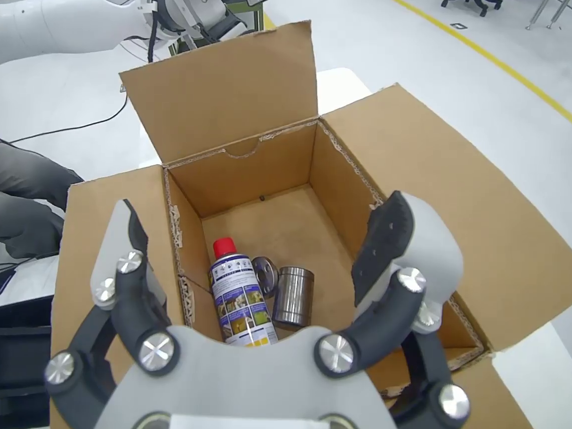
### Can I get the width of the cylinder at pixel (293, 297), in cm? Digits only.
5

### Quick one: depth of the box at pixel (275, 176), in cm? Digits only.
42

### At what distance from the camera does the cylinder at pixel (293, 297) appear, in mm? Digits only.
310

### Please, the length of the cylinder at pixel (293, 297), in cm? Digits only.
8

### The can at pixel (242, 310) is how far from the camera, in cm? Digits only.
30

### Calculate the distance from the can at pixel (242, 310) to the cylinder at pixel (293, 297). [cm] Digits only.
7

